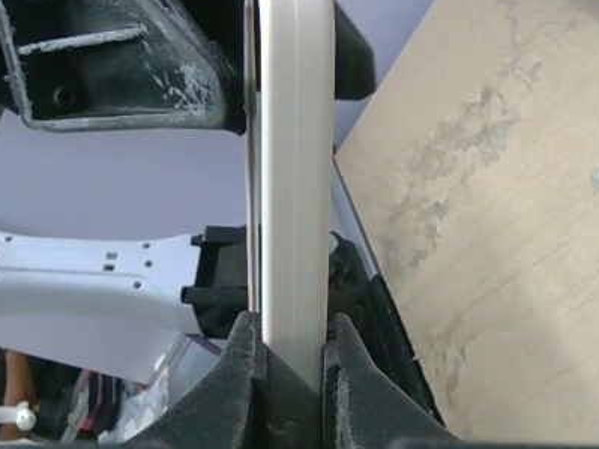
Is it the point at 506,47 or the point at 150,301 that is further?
the point at 506,47

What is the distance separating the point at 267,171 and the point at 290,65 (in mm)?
17

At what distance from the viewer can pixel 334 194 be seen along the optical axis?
2.281ft

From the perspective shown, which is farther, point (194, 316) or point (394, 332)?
point (394, 332)

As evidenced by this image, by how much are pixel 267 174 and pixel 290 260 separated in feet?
0.048

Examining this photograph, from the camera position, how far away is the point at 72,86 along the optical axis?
0.193 meters

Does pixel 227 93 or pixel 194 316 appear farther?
pixel 194 316

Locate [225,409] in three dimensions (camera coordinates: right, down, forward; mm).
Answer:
(-10, 25, 88)

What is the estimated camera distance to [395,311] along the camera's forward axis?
52.2 cm

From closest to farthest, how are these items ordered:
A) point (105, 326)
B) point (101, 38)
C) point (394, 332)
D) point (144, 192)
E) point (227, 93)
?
point (227, 93) < point (101, 38) < point (394, 332) < point (144, 192) < point (105, 326)

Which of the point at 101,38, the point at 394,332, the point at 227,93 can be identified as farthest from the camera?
the point at 394,332

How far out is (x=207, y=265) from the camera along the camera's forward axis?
0.477m

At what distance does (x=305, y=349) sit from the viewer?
11.0 cm

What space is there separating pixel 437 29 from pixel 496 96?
0.500 feet

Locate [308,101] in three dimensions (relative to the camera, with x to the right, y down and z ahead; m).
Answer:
(0.001, -0.019, 0.103)

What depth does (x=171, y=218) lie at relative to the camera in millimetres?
805

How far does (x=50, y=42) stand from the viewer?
0.188 m

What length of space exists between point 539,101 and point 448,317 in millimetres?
164

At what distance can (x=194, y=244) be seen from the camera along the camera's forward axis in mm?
490

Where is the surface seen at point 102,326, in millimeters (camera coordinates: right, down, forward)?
(-297, 155, 979)

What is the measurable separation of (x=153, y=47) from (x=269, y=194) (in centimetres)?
7.2

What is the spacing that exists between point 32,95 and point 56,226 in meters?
0.637

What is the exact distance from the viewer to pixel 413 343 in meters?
0.487
